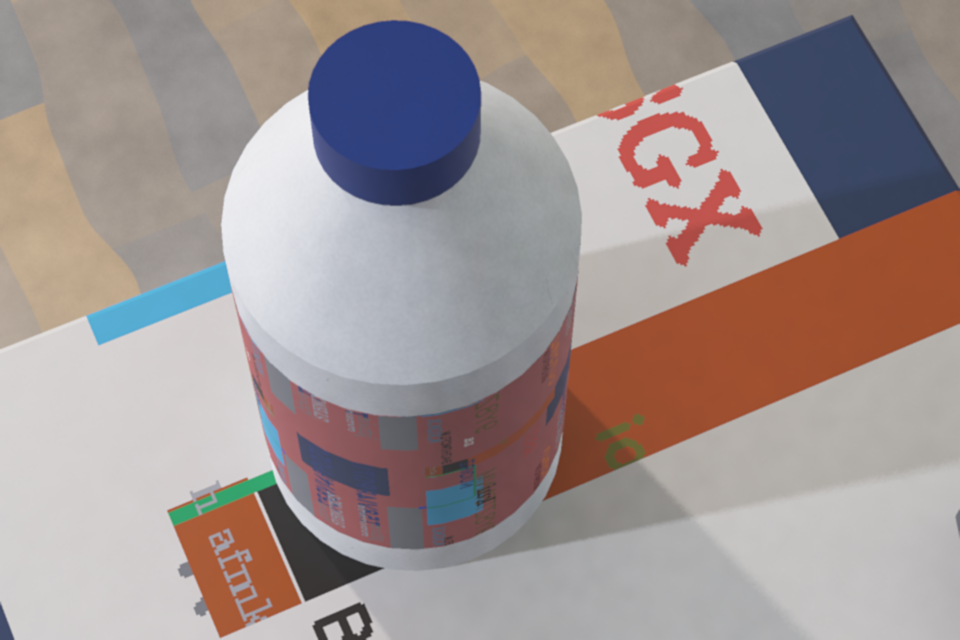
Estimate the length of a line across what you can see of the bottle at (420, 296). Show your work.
Actual size: about 6.7 cm
Edge pixels: (230, 281), (574, 309)
Apparent size = sqrt((574 - 230)^2 + (309 - 281)^2) = 345 px
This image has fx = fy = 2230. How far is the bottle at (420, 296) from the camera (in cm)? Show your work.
Depth = focal length * actual size / apparent size = 2230 * 6.7 / 345 = 43.3 cm
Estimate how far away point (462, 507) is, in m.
0.48
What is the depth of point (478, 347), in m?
0.41
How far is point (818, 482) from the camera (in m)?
0.52
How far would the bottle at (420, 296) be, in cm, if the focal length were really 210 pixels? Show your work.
Depth = focal length * actual size / apparent size = 210 * 6.7 / 345 = 4.1 cm
